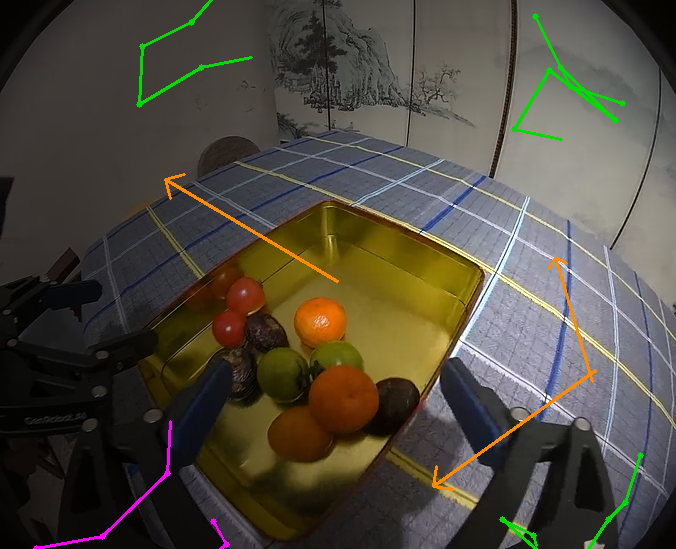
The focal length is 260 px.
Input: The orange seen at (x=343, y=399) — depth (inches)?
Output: That's 4.9 in.
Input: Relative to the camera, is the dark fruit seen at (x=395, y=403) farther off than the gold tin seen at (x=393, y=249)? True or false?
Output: False
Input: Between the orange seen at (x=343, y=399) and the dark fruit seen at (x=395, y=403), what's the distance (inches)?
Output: Around 1.3 in.
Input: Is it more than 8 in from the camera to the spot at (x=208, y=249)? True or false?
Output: True
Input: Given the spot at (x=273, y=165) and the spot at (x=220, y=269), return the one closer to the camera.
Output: The spot at (x=220, y=269) is closer.
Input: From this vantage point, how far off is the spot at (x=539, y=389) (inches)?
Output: The camera is 6.3 in from the spot at (x=539, y=389).
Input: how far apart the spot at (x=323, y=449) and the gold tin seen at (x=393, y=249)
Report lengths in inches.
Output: That's roughly 7.4 in.
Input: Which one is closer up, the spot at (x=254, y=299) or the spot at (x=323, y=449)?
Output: The closer one is the spot at (x=323, y=449).
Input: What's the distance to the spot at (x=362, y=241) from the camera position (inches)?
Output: Maybe 10.6 in.
